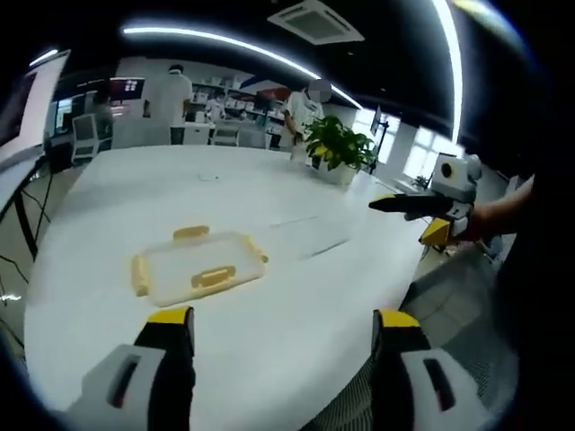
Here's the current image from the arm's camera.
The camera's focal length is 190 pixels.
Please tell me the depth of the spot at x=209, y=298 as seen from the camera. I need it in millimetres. 212 millimetres
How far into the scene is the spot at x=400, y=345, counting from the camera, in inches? 2.4 inches
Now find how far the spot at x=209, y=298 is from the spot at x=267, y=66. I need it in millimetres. 5724 millimetres
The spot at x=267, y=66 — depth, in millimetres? 3906 millimetres
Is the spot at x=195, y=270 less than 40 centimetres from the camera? yep
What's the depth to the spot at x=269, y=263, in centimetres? 30.1 centimetres
